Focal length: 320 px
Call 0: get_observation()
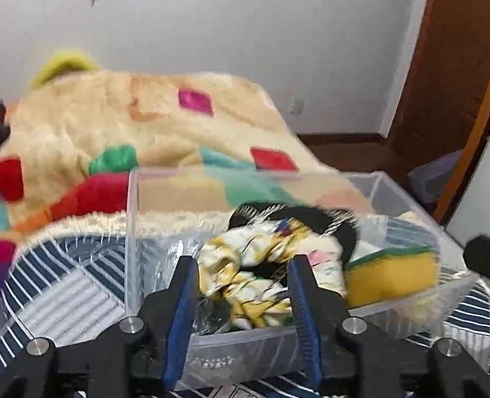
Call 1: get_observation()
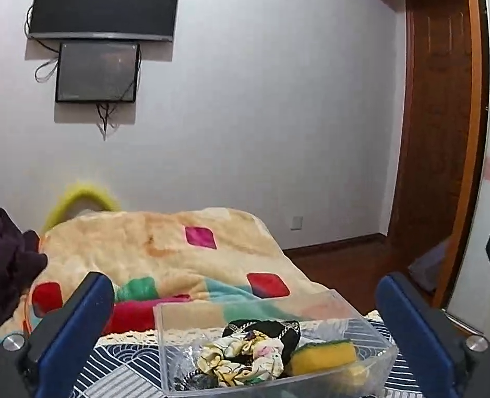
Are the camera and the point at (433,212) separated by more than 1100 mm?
Yep
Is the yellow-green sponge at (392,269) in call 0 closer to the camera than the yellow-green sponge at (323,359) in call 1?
Yep
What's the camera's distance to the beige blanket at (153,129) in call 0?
592 mm
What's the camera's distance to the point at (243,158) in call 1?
1791 mm
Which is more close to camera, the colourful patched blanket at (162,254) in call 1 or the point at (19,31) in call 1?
The colourful patched blanket at (162,254) in call 1
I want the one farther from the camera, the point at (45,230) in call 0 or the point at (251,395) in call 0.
The point at (45,230) in call 0
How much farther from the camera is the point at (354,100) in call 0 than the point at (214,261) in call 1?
1251 mm
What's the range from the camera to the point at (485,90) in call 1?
1022 mm
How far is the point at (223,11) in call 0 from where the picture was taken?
1342 mm
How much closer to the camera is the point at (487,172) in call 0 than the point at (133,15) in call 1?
211 mm
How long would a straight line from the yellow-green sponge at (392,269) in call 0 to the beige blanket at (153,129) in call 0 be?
525 mm
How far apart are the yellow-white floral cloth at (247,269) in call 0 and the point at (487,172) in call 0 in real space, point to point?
1337 mm
